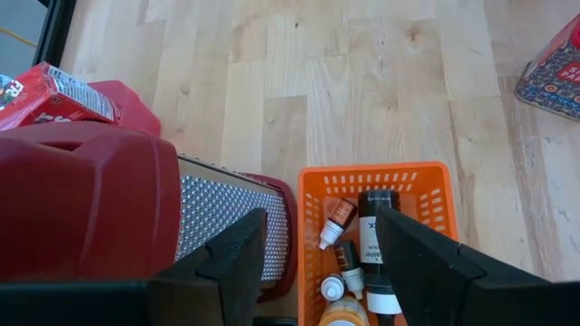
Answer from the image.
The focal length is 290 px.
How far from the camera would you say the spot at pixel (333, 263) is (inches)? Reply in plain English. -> The spot at pixel (333, 263) sits 10.3 inches from the camera.
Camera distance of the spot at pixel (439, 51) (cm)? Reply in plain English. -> The camera sees the spot at pixel (439, 51) at a depth of 30.1 centimetres.
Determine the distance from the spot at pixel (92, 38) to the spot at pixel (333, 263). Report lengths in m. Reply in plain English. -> Measured point to point, the spot at pixel (92, 38) and the spot at pixel (333, 263) are 0.440 metres apart.
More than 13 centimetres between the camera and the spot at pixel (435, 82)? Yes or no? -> Yes.
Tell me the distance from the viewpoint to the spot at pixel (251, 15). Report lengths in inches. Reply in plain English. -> The spot at pixel (251, 15) lies at roughly 14.3 inches from the camera.
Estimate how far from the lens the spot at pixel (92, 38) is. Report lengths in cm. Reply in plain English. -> The distance from the camera to the spot at pixel (92, 38) is 40.9 centimetres.
